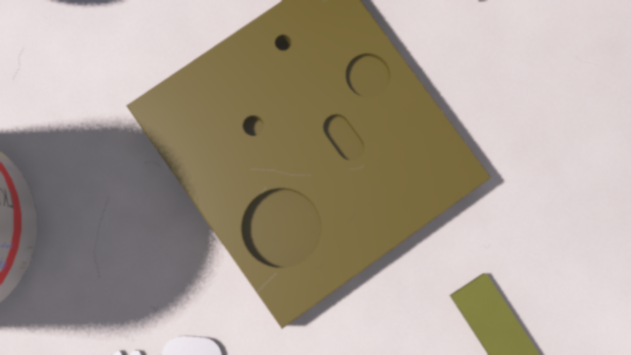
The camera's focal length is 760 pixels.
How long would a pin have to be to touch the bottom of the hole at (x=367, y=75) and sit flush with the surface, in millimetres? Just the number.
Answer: 3
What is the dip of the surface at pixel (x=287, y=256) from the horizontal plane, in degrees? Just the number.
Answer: 0
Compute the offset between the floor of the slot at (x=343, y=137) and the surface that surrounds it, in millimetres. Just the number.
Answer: 4
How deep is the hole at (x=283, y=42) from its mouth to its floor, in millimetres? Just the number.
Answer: 9
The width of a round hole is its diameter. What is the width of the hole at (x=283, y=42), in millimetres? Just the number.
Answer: 6
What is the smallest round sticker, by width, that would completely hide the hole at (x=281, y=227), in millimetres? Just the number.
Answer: 26
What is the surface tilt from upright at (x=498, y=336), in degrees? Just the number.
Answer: 90
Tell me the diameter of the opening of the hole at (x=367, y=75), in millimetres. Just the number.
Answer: 15
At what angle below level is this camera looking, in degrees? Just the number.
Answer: 83
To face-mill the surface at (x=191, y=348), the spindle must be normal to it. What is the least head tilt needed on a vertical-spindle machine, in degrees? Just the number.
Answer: 0
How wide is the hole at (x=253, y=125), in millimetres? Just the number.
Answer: 7
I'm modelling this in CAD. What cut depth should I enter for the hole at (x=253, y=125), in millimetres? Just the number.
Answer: 7
